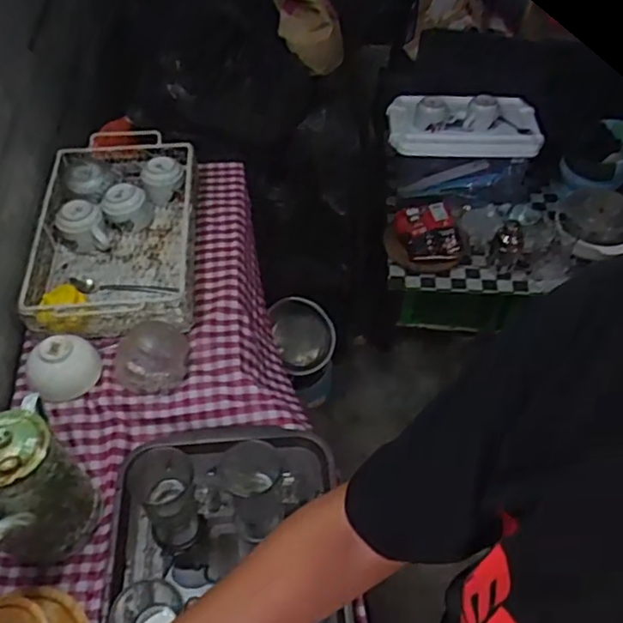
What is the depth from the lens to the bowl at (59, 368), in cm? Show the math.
Edge pixels: (25, 368), (102, 368)
Real size parallel to the image plane: about 11.5 cm
Size in pixels = 102 - 25 = 77 px
Focal length: about 650 px
Distance from the camera = focal length * real size / size in pixels = 650 * 11.5 / 77 = 97.1 cm
